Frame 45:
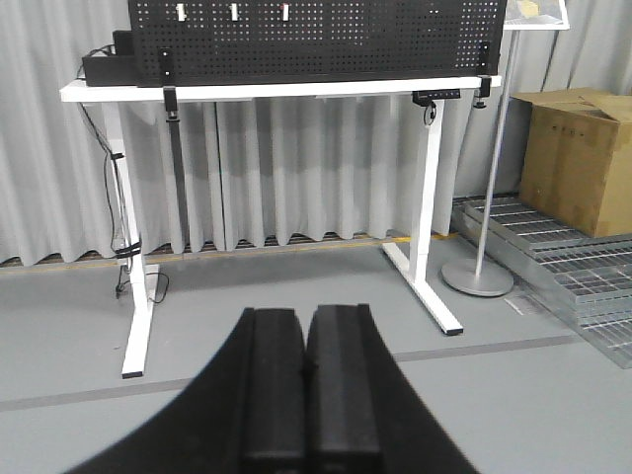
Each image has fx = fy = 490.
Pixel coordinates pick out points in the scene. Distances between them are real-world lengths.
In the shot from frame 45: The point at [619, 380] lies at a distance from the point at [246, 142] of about 1.51 metres.
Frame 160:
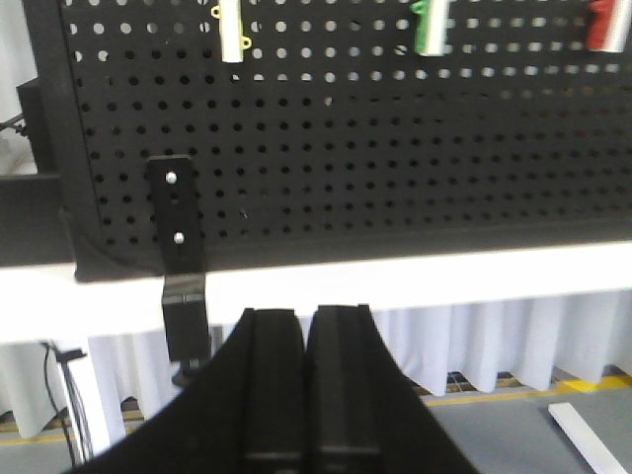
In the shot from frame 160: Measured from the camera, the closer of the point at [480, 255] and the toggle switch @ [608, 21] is the toggle switch @ [608, 21].
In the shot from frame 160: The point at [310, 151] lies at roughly 0.35 metres from the camera.
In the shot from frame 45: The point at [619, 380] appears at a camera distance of 1.45 metres.
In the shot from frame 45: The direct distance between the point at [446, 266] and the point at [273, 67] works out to 1.19 metres.
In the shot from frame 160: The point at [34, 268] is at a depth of 0.38 metres.
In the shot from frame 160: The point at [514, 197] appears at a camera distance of 0.39 metres.
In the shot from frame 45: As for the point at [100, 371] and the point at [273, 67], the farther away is the point at [100, 371].
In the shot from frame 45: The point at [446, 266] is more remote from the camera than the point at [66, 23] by 0.29 metres.
